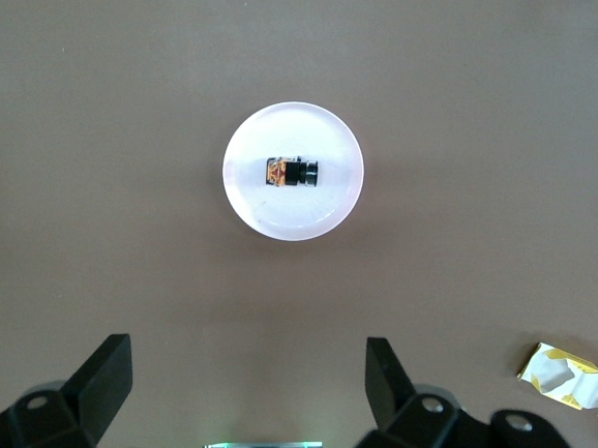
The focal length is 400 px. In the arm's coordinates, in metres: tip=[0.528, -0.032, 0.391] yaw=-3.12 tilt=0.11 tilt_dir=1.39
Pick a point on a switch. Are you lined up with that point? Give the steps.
Switch: at (290, 173)
Where the gripper would land: (273, 185)
Gap right in the image ≈ 0.021 m
Gap up in the image ≈ 0.017 m
Image right, in the arm's axes = (cos(yaw), sin(yaw)) = (cos(-3.12), sin(-3.12)) = (-1.000, -0.022)
Image up, in the arm's axes = (-sin(yaw), cos(yaw)) = (0.022, -1.000)
Move = gap right × image right + gap up × image up = 0.021 × (-1.000, -0.022) + 0.017 × (0.022, -1.000) = (-0.021, -0.017) m
Goal = tip + move = (0.528, -0.032) + (-0.021, -0.017) = (0.507, -0.049) m
Distance to move = √((-0.021)² + (-0.017)²) = 0.027 m
Lined up (within 0.02 m)? 0.027 ≥ 0.02, so no
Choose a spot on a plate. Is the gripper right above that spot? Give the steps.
Plate: at (256, 210)
Where the gripper would land: (273, 185)
Gap right in the image ≈ -0.026 m
Gap up in the image ≈ -0.039 m
Image right, in the arm's axes = (cos(yaw), sin(yaw)) = (cos(-3.12), sin(-3.12)) = (-1.000, -0.022)
Image up, in the arm's axes = (-sin(yaw), cos(yaw)) = (0.022, -1.000)
Move = gap right × image right + gap up × image up = -0.026 × (-1.000, -0.022) + (-0.039) × (0.022, -1.000) = (0.025, 0.040) m
Goal = tip + move = (0.528, -0.032) + (0.025, 0.040) = (0.553, 0.008) m
Distance to move = √(0.025² + 0.040²) = 0.047 m
Lined up (within 0.02 m)? 0.047 ≥ 0.02, so no
